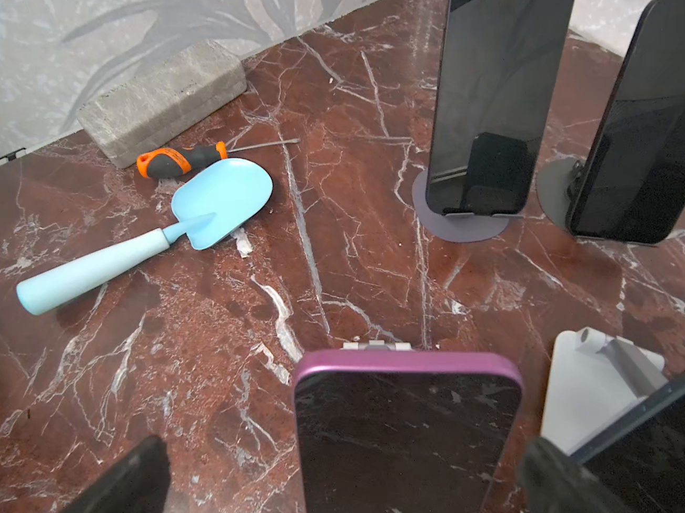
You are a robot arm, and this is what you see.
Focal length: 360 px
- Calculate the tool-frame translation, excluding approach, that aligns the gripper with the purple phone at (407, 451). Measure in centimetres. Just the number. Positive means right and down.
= 2.4, 2.3
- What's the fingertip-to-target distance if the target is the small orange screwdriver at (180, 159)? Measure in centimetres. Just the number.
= 30.5
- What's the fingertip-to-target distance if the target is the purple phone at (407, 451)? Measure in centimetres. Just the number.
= 3.7
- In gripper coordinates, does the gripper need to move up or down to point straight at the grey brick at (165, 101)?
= up
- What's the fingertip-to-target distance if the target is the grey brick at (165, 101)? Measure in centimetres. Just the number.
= 35.9
